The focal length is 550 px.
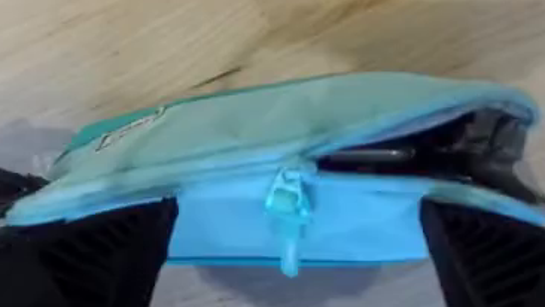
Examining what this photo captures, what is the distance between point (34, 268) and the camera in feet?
0.435

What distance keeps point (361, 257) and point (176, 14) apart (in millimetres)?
161

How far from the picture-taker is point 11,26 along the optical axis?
1.020 ft

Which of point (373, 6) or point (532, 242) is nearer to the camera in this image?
point (532, 242)

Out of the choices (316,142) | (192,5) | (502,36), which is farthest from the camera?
(192,5)

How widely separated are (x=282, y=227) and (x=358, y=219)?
3.3 centimetres

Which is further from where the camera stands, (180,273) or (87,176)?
(180,273)

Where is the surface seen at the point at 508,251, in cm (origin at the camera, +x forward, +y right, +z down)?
(14.2, 6.3, 2.6)

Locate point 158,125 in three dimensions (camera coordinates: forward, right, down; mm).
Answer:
(237, -49, -12)

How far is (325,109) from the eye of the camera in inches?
8.67

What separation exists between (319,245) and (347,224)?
1.8cm

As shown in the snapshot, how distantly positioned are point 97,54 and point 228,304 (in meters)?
0.156

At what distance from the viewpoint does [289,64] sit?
29.2 centimetres

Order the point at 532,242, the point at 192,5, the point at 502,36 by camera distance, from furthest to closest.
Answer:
the point at 192,5, the point at 502,36, the point at 532,242

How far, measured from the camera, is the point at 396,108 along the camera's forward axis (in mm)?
211

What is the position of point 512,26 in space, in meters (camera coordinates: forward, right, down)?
(0.273, 0.122, -0.065)

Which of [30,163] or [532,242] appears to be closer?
[532,242]

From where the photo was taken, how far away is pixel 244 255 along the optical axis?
0.252 metres

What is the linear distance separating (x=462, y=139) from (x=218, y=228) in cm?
11.1

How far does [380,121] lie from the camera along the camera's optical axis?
210 millimetres

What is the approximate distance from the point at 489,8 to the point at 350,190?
132 mm

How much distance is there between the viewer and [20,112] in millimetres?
313

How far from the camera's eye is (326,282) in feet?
0.965
